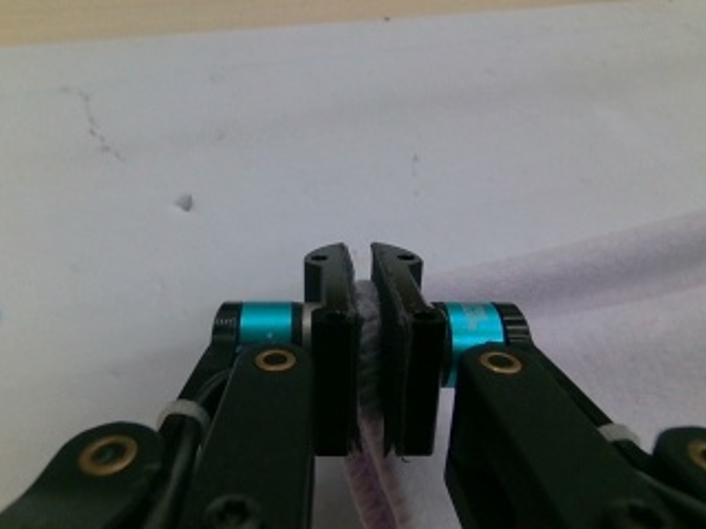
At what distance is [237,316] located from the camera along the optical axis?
0.084 meters

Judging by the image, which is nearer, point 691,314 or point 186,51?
point 691,314

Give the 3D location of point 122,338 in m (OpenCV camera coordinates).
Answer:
(-0.059, 0.019, 0.117)

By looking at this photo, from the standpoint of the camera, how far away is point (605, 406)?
5.41 inches

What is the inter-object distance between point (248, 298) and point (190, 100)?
8.8 centimetres

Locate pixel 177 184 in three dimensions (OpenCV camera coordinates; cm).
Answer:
(-5.6, -2.6, 14.9)

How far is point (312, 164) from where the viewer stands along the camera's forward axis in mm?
167

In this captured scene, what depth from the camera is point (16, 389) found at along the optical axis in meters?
0.105

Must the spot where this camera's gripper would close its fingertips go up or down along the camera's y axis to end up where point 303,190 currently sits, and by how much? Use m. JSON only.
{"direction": "up", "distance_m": 0.032}

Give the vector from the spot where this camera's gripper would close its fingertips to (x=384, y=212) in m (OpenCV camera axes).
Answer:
(0.011, -0.025, 0.047)

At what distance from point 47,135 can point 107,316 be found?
7.4cm

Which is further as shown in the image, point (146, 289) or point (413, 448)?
point (146, 289)

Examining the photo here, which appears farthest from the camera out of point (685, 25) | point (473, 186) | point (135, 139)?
point (685, 25)

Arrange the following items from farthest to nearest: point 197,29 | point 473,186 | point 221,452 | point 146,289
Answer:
point 197,29
point 473,186
point 146,289
point 221,452

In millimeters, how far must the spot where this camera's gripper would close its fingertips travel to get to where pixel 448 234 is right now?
60

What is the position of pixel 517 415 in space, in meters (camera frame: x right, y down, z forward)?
(0.021, 0.019, 0.063)

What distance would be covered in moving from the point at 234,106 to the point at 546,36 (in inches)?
6.88

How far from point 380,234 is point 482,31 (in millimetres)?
151

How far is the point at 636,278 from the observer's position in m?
0.168

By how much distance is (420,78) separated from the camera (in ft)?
0.692

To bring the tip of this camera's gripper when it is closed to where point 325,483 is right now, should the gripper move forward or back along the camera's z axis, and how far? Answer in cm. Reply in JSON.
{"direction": "back", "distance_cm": 2.3}

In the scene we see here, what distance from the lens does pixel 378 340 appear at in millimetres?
93

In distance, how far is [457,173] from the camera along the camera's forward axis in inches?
7.09

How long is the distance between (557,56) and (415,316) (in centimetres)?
21.9

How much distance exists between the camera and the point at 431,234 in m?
0.160

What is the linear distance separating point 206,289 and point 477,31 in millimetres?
197
